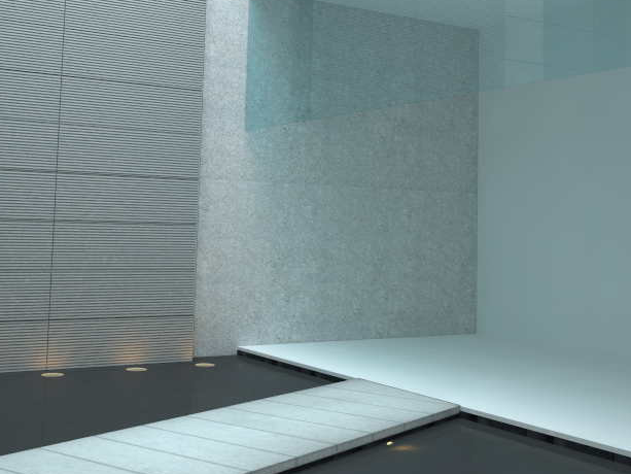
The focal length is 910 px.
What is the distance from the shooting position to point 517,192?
754 centimetres

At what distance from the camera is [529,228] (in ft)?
24.3

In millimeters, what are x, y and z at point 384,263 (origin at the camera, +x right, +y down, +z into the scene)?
(557, 208, 7425)

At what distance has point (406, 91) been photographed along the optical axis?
5.08 m

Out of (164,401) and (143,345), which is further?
(143,345)

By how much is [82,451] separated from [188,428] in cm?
56

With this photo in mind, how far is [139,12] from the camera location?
6065 millimetres

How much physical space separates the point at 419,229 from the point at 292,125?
1.46 metres

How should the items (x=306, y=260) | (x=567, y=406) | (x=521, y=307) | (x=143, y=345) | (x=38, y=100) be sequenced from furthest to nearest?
(x=521, y=307) > (x=306, y=260) > (x=143, y=345) > (x=38, y=100) > (x=567, y=406)

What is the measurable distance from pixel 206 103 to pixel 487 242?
279cm

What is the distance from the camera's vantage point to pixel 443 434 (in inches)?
169

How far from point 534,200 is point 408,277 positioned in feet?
3.95

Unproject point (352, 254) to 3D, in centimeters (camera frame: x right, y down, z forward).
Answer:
(29, 13, 726)

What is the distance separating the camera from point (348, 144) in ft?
23.7

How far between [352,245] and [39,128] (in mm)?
2647

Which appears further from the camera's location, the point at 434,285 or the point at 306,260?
the point at 434,285

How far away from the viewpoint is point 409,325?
7.57 meters

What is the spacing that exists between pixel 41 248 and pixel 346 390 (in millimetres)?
2166

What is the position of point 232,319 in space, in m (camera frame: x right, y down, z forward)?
(-0.60, 0.59, 6.71)

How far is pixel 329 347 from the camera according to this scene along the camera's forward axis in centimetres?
678

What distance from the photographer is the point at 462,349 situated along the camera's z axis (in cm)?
685

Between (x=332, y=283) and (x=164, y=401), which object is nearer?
(x=164, y=401)

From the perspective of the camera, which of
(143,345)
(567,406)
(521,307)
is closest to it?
(567,406)
